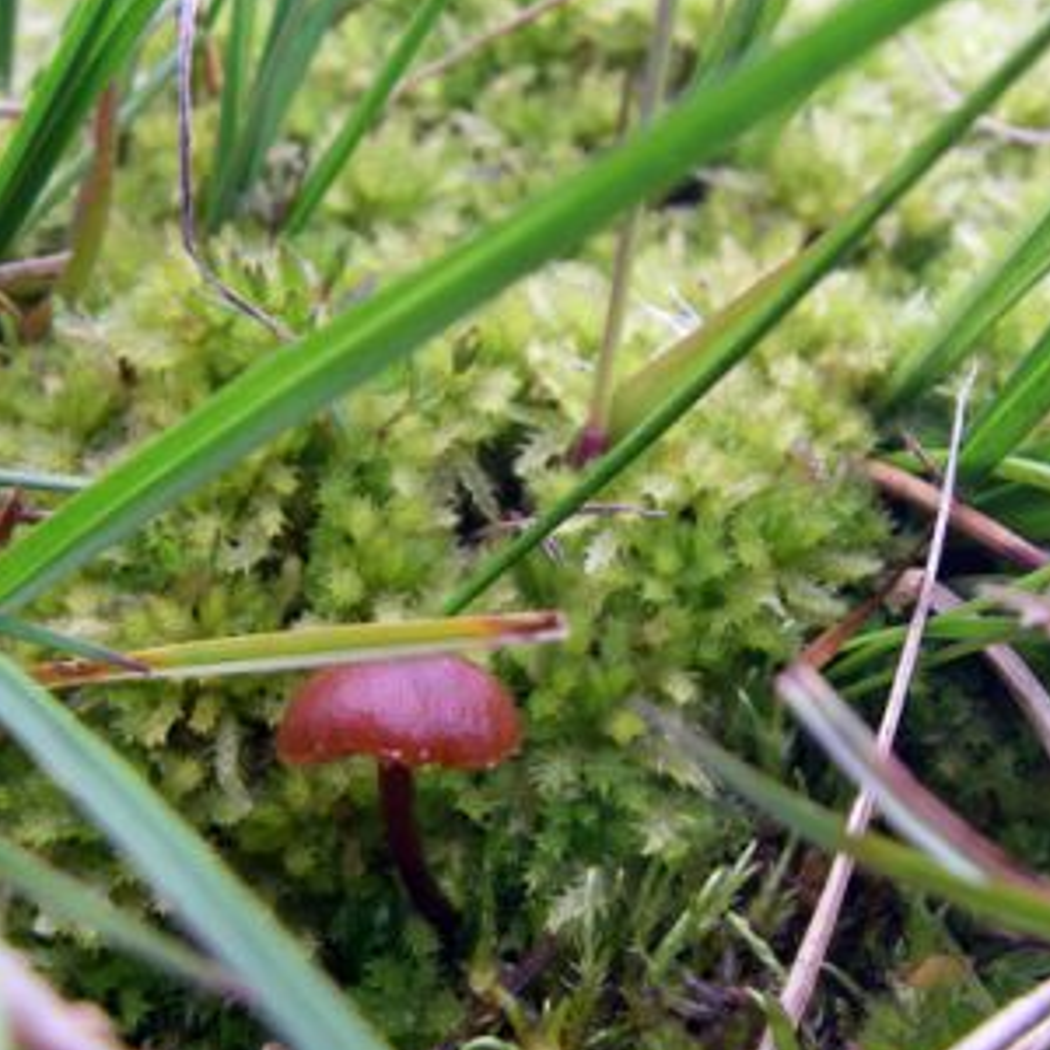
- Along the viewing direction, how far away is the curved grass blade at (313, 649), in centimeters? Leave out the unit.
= 17.5
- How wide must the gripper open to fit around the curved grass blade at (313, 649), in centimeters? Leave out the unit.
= 0.3
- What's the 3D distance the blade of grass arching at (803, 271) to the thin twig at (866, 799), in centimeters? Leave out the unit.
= 5.3
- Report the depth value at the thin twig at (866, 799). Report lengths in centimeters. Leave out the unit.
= 19.2
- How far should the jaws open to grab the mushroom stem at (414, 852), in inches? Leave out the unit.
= 0.1
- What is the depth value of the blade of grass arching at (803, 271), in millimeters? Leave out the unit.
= 168
